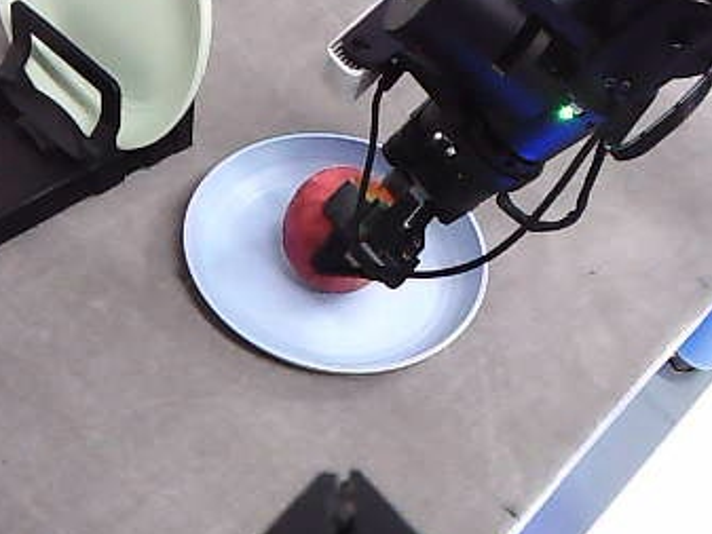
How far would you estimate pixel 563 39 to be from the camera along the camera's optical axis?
425 mm

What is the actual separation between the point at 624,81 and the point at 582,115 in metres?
0.025

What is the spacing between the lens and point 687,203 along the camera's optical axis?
0.722m

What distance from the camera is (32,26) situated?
62.6cm

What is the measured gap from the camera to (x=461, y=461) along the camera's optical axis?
0.557 meters

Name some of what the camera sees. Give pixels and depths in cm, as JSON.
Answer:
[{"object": "blue plate", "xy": [263, 298], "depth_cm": 59.7}]

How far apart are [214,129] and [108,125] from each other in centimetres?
9.3

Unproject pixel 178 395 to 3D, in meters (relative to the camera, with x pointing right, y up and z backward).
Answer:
(-0.103, -0.075, -0.553)

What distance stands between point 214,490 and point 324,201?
0.182m

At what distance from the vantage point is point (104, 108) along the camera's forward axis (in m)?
0.612

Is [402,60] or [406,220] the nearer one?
[402,60]

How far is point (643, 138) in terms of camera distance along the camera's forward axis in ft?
1.590

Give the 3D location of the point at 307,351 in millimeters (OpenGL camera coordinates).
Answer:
(-29, -51, -576)

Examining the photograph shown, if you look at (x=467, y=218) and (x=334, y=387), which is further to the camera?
(x=467, y=218)

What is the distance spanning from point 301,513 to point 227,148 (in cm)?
58.4

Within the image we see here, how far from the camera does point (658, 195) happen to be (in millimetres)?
724

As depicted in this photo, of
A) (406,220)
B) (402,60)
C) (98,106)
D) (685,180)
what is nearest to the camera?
(402,60)

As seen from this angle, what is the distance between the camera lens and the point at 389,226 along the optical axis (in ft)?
1.772
